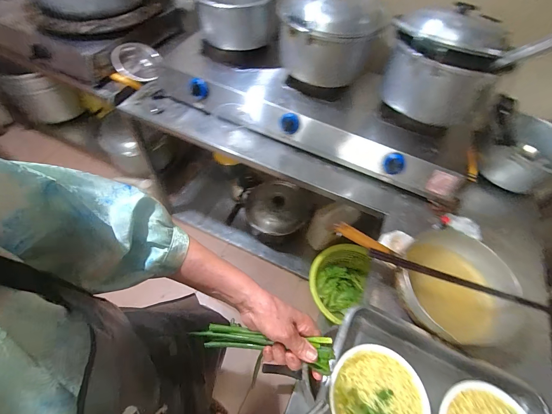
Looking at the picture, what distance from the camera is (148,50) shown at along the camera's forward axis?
1006 millimetres

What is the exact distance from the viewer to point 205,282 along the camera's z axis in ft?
1.168

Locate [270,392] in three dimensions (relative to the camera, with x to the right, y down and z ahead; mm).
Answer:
(-19, 698, 1062)

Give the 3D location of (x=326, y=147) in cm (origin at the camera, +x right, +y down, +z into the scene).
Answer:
(14.8, -17.4, 83.0)

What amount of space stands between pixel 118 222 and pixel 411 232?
693 millimetres

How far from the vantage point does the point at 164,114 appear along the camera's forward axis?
92.0cm

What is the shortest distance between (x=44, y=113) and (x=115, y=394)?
1.850 meters

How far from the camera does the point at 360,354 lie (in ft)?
1.720

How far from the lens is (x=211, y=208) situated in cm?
151.2

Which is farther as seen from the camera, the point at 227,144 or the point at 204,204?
the point at 204,204

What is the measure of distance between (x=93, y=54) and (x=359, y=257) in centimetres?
126.3

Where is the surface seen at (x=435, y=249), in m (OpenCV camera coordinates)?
(0.393, 0.104, 0.697)

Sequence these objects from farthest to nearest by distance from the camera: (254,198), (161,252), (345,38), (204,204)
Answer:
1. (204,204)
2. (254,198)
3. (345,38)
4. (161,252)

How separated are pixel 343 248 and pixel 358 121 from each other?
0.616 m

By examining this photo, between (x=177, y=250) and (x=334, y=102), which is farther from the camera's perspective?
(x=334, y=102)

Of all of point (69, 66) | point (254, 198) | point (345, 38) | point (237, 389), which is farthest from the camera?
point (254, 198)

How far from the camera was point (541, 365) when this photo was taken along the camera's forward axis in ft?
1.932

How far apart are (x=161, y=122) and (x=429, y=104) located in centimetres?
76.9

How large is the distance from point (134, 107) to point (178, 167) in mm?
611

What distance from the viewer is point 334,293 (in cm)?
121.4

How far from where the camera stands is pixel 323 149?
0.833 meters

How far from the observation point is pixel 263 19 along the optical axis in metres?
0.835

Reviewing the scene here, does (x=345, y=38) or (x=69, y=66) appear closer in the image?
(x=345, y=38)
